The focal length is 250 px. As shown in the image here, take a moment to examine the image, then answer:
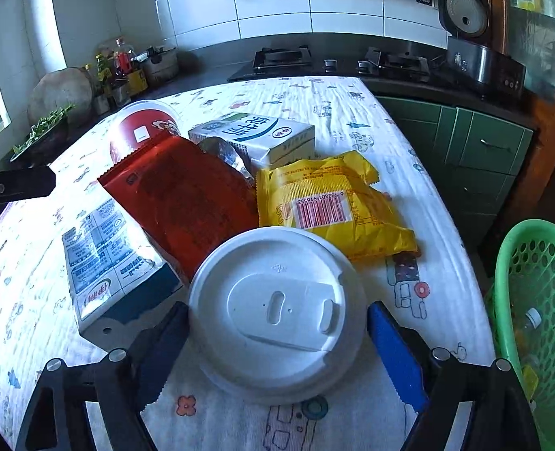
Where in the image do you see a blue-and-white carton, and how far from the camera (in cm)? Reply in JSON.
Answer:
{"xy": [103, 262], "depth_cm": 12.3}

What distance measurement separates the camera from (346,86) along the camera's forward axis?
0.450 metres

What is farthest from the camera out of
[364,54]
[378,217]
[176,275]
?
[364,54]

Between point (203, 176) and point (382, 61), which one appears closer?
point (203, 176)

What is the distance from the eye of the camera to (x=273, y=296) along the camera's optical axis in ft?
0.353

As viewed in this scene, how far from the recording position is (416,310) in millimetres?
121

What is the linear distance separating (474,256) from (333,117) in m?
1.150

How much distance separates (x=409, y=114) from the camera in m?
0.598

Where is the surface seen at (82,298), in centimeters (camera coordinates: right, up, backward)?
(-10.8, -3.9, -10.2)

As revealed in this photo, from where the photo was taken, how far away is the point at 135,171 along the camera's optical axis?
13.7 cm

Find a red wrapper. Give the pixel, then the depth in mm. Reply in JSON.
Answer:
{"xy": [185, 197], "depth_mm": 145}

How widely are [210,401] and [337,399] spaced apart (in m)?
0.063

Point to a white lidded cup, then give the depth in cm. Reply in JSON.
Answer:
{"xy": [278, 310], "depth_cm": 10.4}

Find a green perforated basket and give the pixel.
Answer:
(553, 327)

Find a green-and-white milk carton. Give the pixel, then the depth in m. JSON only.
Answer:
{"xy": [253, 136], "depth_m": 0.196}

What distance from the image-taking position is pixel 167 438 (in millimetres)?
82

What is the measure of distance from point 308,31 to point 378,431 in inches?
48.99

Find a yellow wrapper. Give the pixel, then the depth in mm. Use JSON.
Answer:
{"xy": [331, 205], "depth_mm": 144}

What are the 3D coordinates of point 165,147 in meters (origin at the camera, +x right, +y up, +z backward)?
(-0.073, 0.052, -0.146)

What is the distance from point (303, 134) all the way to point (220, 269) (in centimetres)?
13.6

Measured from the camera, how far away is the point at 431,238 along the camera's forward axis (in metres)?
0.155

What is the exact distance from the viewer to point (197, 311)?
0.350ft

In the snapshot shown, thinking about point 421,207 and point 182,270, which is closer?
point 182,270
